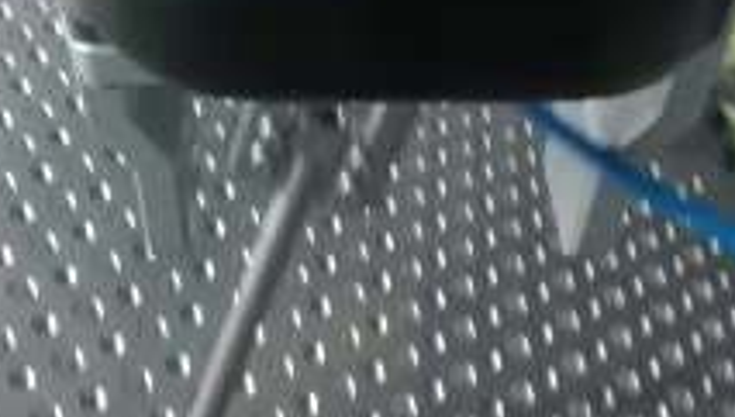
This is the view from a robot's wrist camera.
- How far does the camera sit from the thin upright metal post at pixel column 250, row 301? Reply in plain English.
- The distance between the camera and the thin upright metal post at pixel column 250, row 301 comes out to 23.9 cm.
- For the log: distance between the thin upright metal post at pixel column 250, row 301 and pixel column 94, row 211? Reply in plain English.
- A string stretched from the thin upright metal post at pixel column 250, row 301 to pixel column 94, row 211 would measure 11.7 cm.
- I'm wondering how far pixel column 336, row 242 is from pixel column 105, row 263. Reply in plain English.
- Pixel column 105, row 263 and pixel column 336, row 242 are 8.3 cm apart.
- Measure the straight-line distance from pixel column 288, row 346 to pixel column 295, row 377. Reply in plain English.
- The direct distance between pixel column 288, row 346 and pixel column 295, row 377 works out to 1.1 cm.
